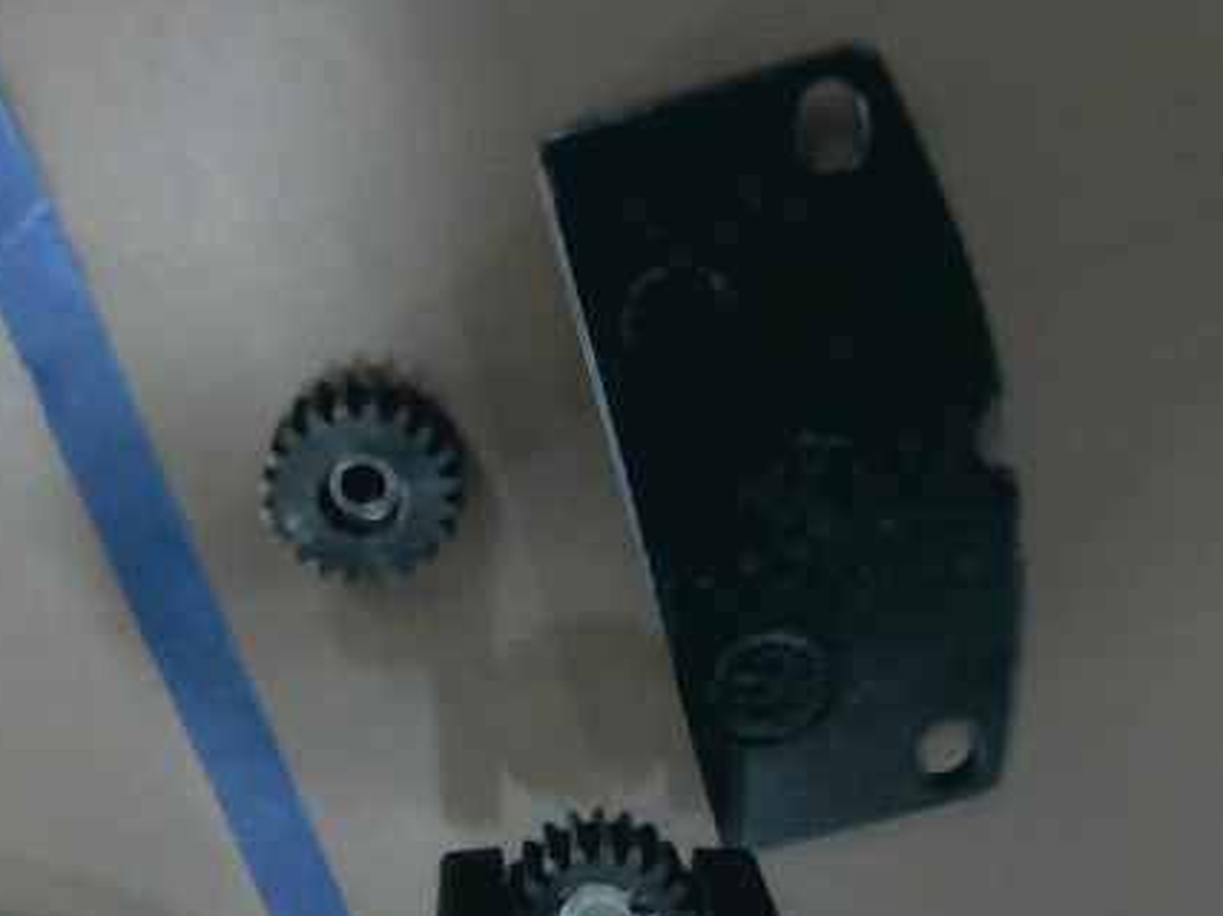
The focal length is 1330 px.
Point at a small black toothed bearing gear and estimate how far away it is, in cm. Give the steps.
Location: (360, 480)
Endpoints: (363, 368), (363, 578)
Size in the image = 578 - 368 = 210 px
Real size ≈ 2.3 cm
Distance from the camera = focal length * real size / size in the image = 1330 * 2.3 / 210 = 14.6 cm
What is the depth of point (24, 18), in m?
0.133
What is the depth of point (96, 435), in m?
0.149
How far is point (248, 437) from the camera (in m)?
0.150
